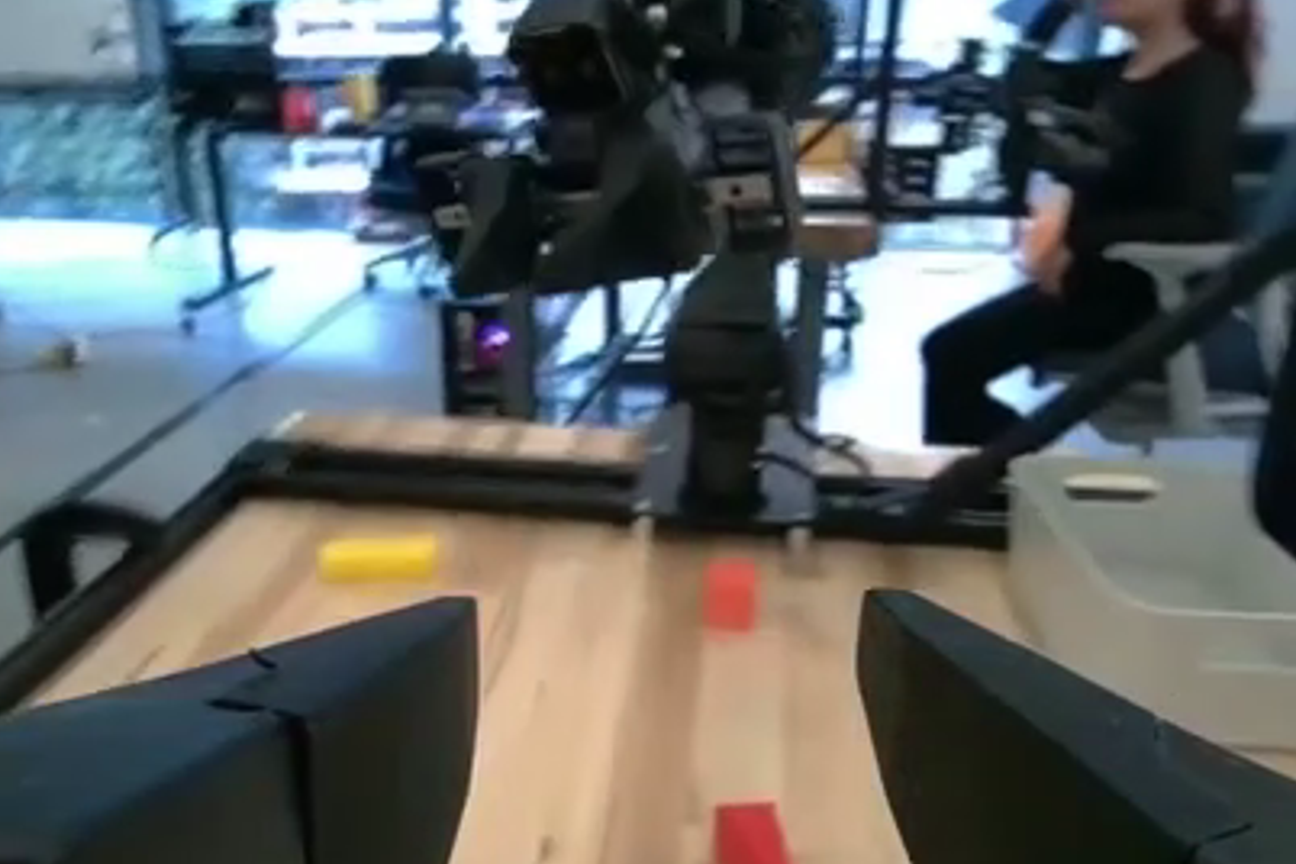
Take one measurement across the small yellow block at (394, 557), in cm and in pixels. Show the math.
Actual size ≈ 7.7 cm
Edge pixels: (320, 561), (436, 556)
Apparent size = √((436 − 320)² + (561 − 556)²) = 116 px
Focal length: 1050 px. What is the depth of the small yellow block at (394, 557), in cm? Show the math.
Depth = focal length × actual size ÷ apparent size = 1050 × 7.7 ÷ 116 = 69.7 cm
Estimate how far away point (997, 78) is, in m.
2.176
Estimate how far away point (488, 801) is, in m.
0.497
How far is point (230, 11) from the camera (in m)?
4.066
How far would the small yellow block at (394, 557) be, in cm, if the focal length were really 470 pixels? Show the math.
Depth = focal length × actual size ÷ apparent size = 470 × 7.7 ÷ 116 = 31.2 cm
